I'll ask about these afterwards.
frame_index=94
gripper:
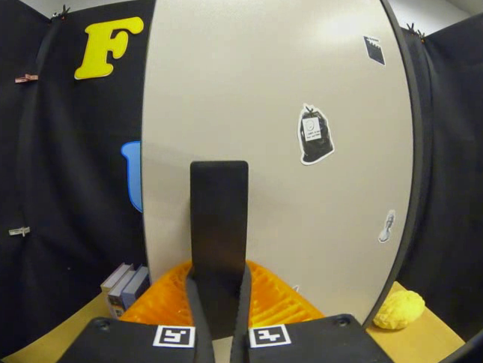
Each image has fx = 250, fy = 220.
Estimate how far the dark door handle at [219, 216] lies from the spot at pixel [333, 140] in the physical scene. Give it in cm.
10.2 cm
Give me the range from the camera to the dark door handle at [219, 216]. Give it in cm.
11.9 cm
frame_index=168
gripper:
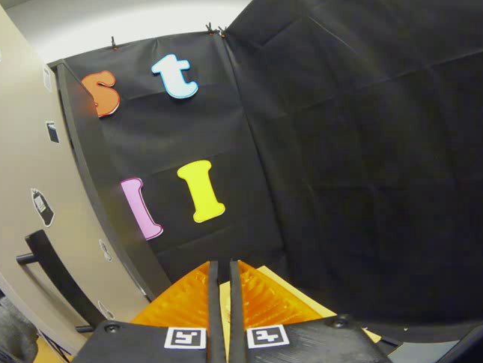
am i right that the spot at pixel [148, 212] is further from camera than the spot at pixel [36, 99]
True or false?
true
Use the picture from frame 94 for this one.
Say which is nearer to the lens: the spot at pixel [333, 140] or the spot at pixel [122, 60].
the spot at pixel [333, 140]
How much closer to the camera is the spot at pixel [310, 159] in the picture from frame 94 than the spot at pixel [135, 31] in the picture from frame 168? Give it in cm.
77.2 cm
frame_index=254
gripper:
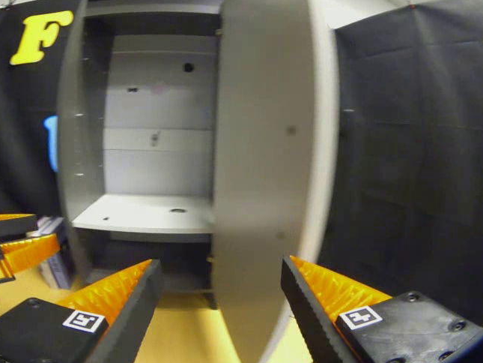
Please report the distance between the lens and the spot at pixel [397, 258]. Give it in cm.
76.6 cm
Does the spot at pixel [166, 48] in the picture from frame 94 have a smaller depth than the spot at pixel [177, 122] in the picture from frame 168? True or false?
true
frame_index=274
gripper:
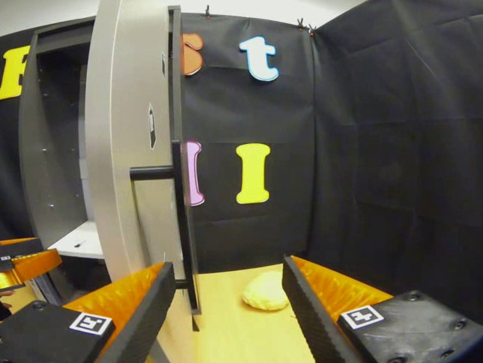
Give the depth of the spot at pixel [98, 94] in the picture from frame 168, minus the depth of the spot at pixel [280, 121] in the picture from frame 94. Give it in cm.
64.8 cm
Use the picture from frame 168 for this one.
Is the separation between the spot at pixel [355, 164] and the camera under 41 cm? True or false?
false
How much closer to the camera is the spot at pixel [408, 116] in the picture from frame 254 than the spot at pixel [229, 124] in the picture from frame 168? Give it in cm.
31.8 cm
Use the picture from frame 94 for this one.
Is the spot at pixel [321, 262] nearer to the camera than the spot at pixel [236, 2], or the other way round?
the spot at pixel [236, 2]
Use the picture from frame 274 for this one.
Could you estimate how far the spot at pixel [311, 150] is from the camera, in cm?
108.9 cm
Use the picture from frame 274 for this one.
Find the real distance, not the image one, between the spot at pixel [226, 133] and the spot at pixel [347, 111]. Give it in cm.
54.7 cm
